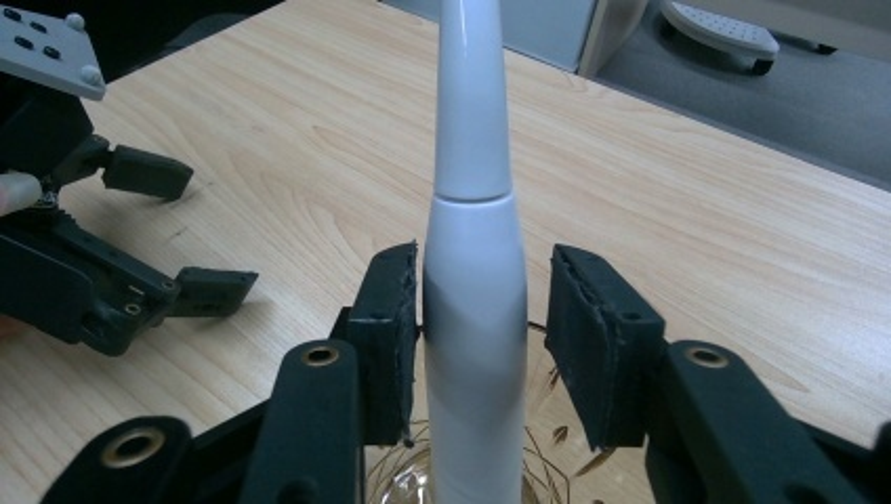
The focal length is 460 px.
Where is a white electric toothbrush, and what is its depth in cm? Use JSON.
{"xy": [473, 265], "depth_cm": 8.6}
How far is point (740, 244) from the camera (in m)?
0.271
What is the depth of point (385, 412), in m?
0.076
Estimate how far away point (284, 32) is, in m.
0.400
